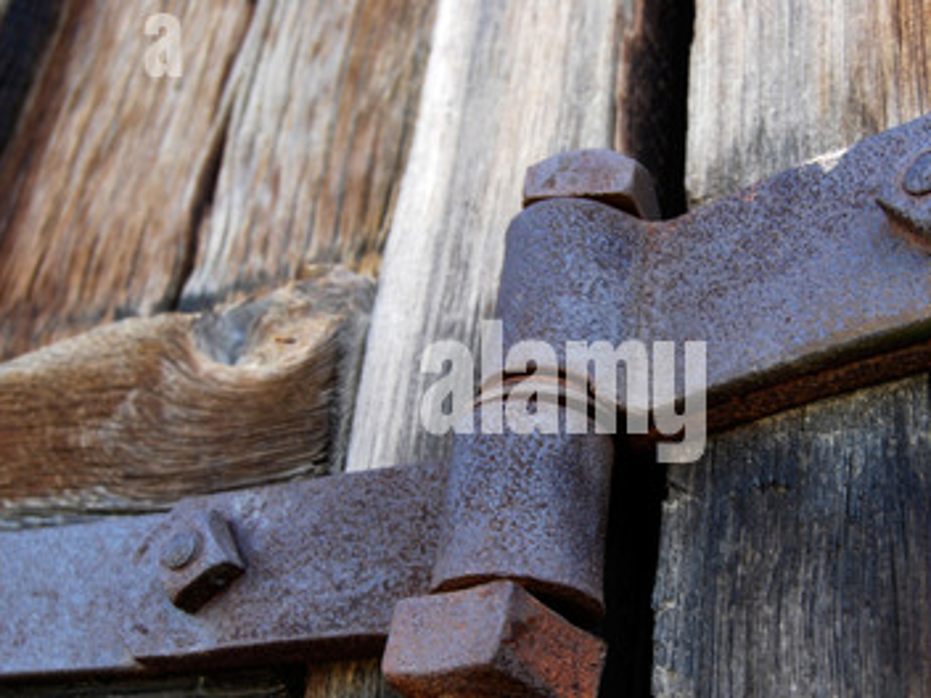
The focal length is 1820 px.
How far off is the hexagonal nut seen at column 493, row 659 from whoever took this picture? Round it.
40 cm.
